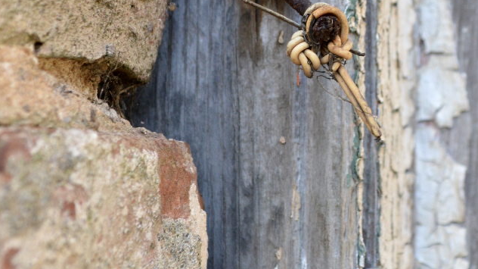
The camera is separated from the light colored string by 0.224 meters.
